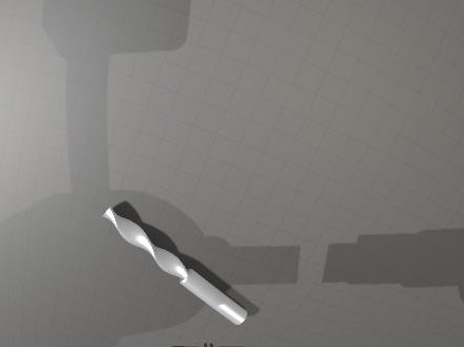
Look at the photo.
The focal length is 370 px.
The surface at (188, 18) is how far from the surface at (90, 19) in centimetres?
Around 3.7cm
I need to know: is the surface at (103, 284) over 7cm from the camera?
Yes
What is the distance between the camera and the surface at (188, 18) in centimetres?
Around 12.5cm
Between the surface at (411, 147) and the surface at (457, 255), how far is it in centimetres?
Around 6.5cm
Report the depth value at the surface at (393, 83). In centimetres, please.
Around 13.2cm
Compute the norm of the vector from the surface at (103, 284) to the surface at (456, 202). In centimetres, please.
Around 16.7cm
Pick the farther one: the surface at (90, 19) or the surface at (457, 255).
The surface at (457, 255)
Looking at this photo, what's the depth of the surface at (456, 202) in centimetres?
Around 14.8cm
